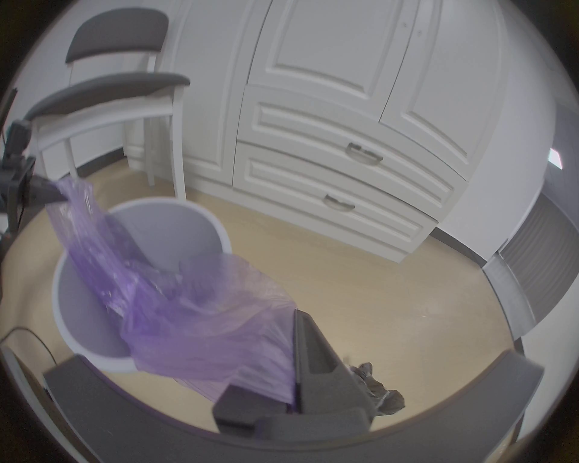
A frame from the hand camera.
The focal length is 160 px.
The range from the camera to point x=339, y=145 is 41 cm.
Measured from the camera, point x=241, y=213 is 61 cm away.
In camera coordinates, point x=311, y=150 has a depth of 44 cm.
